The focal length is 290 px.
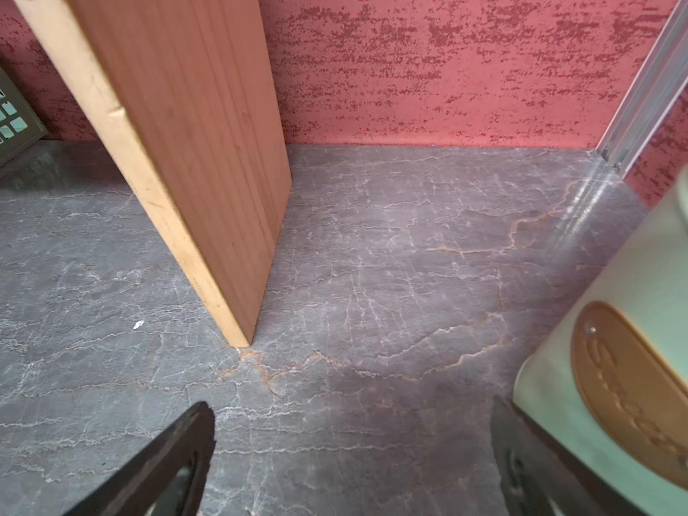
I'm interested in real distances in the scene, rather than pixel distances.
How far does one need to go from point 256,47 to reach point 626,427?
1.017 ft

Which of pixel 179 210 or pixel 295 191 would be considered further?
pixel 295 191

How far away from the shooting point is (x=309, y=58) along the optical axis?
0.361 metres

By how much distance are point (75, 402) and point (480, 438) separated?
0.256 m

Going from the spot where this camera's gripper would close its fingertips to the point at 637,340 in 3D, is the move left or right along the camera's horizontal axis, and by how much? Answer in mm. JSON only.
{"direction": "right", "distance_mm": 87}

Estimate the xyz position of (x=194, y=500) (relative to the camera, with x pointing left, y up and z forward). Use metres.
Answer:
(0.044, -0.066, 0.086)

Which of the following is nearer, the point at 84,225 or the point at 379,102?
the point at 84,225

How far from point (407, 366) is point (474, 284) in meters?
0.091

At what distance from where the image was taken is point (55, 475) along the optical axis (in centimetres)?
16.6

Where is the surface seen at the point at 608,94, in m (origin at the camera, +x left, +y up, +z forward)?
(-0.325, 0.188, 0.349)

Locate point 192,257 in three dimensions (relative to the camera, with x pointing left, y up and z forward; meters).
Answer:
(0.079, 0.000, 0.152)

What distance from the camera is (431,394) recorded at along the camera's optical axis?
185 mm

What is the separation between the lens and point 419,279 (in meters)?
0.247

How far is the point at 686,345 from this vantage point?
0.243ft

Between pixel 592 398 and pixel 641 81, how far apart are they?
40.6 cm

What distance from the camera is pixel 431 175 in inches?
13.82

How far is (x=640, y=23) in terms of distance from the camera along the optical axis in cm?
30.3

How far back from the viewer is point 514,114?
37.6cm

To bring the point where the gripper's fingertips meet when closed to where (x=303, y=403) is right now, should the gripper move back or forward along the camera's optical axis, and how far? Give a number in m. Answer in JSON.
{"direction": "forward", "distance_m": 0.089}

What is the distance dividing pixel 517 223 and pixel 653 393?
23.1 centimetres

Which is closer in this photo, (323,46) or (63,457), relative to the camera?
(63,457)

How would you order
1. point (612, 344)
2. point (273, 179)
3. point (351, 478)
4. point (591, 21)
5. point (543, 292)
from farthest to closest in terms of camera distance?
point (591, 21)
point (273, 179)
point (543, 292)
point (351, 478)
point (612, 344)

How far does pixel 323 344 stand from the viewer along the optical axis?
0.210m

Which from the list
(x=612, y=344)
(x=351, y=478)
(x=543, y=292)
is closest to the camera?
(x=612, y=344)

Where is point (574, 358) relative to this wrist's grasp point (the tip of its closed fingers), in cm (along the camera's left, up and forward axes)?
(-9.1, 1.2, 2.0)

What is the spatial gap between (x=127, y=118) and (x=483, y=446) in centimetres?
22.4

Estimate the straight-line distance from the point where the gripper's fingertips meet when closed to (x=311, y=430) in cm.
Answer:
9.4
